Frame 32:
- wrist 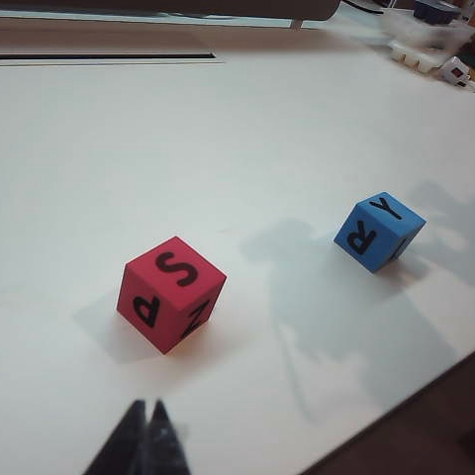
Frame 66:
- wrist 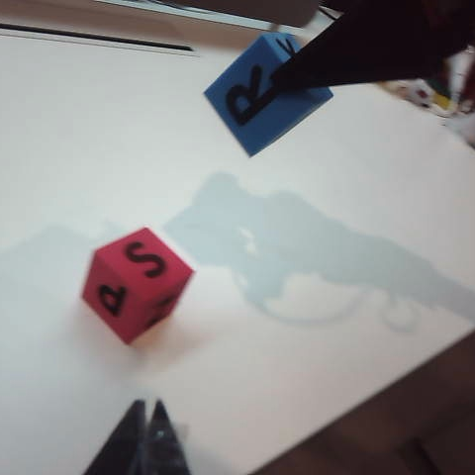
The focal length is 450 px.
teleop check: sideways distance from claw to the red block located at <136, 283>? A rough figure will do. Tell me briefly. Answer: From here, 3 centimetres left.
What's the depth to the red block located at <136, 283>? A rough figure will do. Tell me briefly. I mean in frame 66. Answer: Looks like 30 centimetres.
